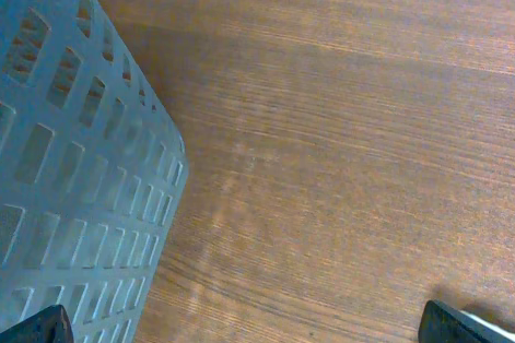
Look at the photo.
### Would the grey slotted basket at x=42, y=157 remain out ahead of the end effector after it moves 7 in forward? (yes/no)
no

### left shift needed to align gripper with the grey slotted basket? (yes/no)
yes

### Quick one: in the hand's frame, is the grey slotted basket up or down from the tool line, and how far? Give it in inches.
0.8 in up

